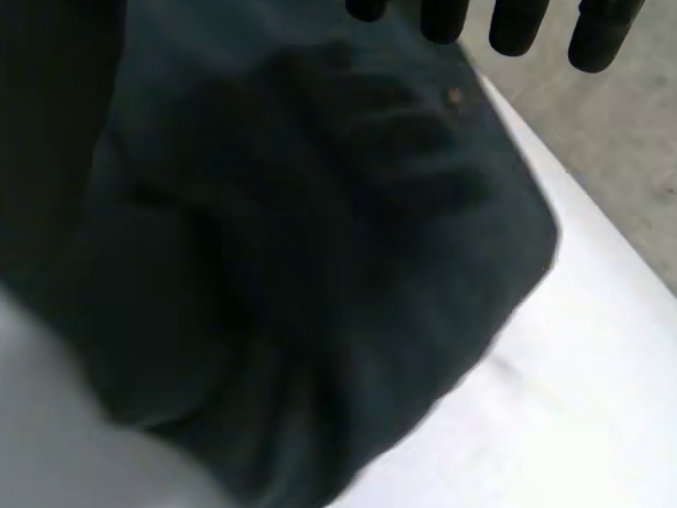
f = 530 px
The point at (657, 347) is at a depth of 467 millimetres.
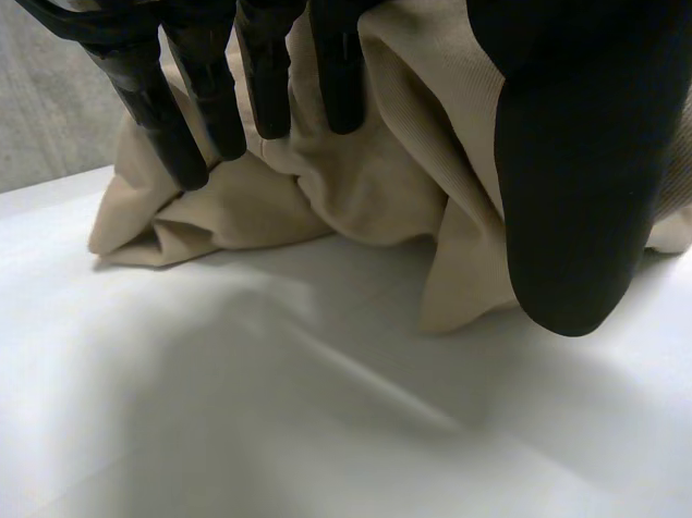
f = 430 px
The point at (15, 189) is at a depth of 529 millimetres.
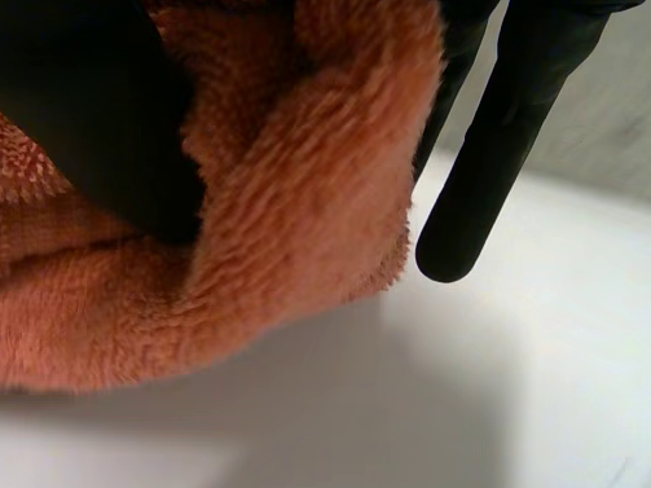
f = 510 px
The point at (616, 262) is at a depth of 335 millimetres.
